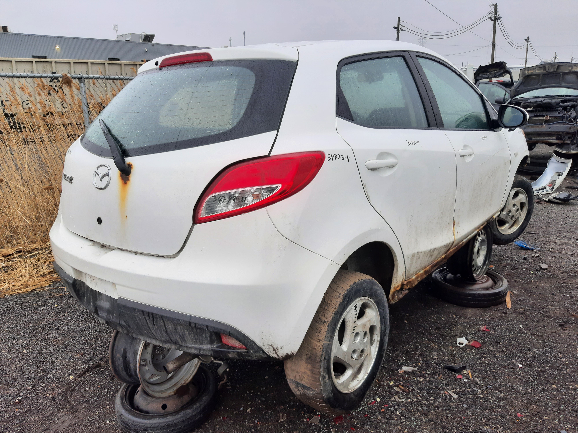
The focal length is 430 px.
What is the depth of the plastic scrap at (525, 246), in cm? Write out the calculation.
Opposite edges: (514, 241), (535, 249)
Actual size ≈ 21.9 cm
Apparent size = √((535 − 514)² + (249 − 241)²) = 22 px
Depth = focal length × actual size / apparent size = 430 × 21.9 / 22 = 428.0 cm
